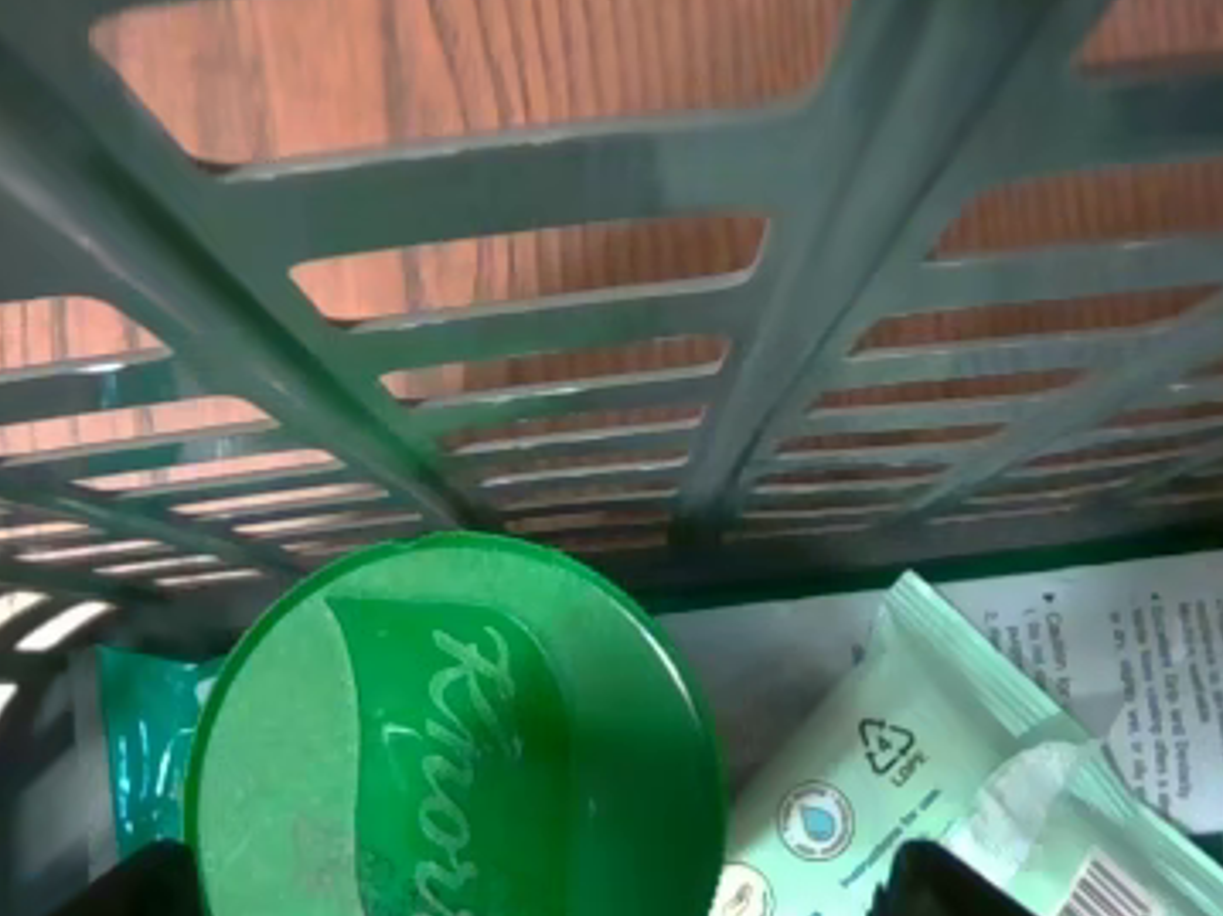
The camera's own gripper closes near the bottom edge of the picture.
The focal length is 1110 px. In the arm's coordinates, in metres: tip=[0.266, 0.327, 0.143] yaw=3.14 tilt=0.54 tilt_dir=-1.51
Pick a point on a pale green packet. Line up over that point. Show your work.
Pale green packet: at (1057, 832)
Spot straight below the gripper: (537, 810)
Gap right in the picture ~ 0.088 m
Gap up in the picture ~ -0.015 m
Picture right, in the arm's axes = (cos(yaw), sin(yaw)) = (cos(3.14), sin(3.14)) = (-1.000, 0.002)
Picture up, in the arm's axes = (-sin(yaw), cos(yaw)) = (-0.002, -1.000)
Move = gap right * picture right + gap up * picture up = 0.088 * (-1.000, 0.002) + (-0.015) * (-0.002, -1.000) = (-0.088, 0.015) m
Target = tip + move = (0.266, 0.327) + (-0.088, 0.015) = (0.178, 0.342) m
Length of the move = sqrt((-0.088)**2 + 0.015**2) = 0.089 m
Already lined up (within 0.02 m)? 0.089 >= 0.02, so no
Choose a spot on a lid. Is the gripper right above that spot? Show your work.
Lid: at (451, 798)
Spot straight below the gripper: (537, 810)
Gap right in the picture ~ -0.011 m
Gap up in the picture ~ 0.002 m
Picture right, in the arm's axes = (cos(yaw), sin(yaw)) = (cos(3.14), sin(3.14)) = (-1.000, 0.002)
Picture up, in the arm's axes = (-sin(yaw), cos(yaw)) = (-0.002, -1.000)
Move = gap right * picture right + gap up * picture up = -0.011 * (-1.000, 0.002) + 0.002 * (-0.002, -1.000) = (0.011, -0.002) m
Target = tip + move = (0.266, 0.327) + (0.011, -0.002) = (0.277, 0.325) m
Length of the move = sqrt(0.011**2 + (-0.002)**2) = 0.011 m
Lined up (within 0.02 m)? 0.011 < 0.02, so yes
